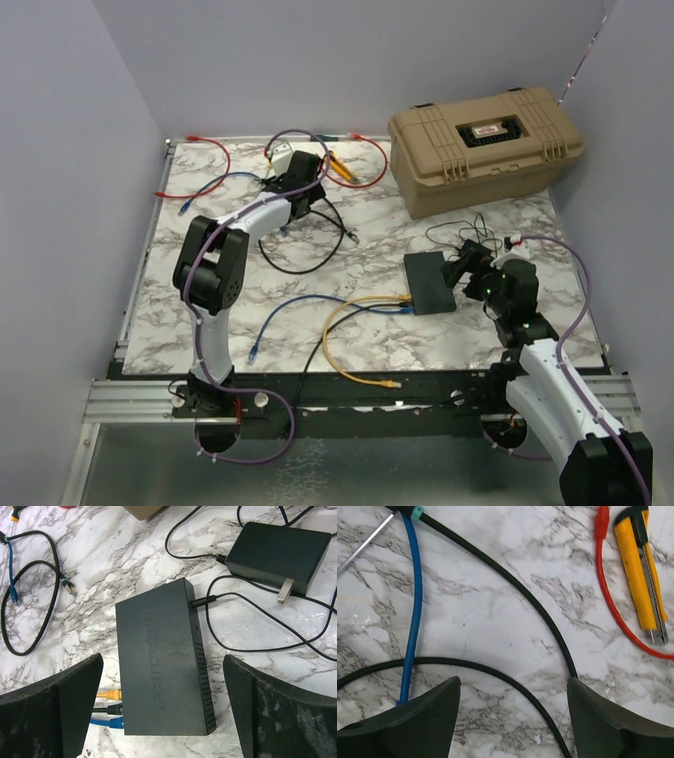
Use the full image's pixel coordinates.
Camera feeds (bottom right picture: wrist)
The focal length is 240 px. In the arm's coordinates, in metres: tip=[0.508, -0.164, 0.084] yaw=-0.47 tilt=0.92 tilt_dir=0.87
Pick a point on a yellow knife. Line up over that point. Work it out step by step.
Yellow knife: at (643, 572)
Spot straight below the gripper: (496, 676)
Error right in the image ≈ 0.142 m
Error up in the image ≈ 0.099 m
Image right, in the arm's axes = (cos(yaw), sin(yaw)) = (cos(-0.47), sin(-0.47)) = (0.892, -0.453)
Image up, in the arm's axes = (-sin(yaw), cos(yaw)) = (0.453, 0.892)
Move = error right × image right + error up × image up = 0.142 × (0.892, -0.453) + 0.099 × (0.453, 0.892) = (0.172, 0.024) m
New position = tip + move = (0.508, -0.164) + (0.172, 0.024) = (0.680, -0.140) m
Distance to move = √(0.172² + 0.024²) = 0.174 m
Lined up already (within 0.02 m)? 0.174 ≥ 0.02, so no
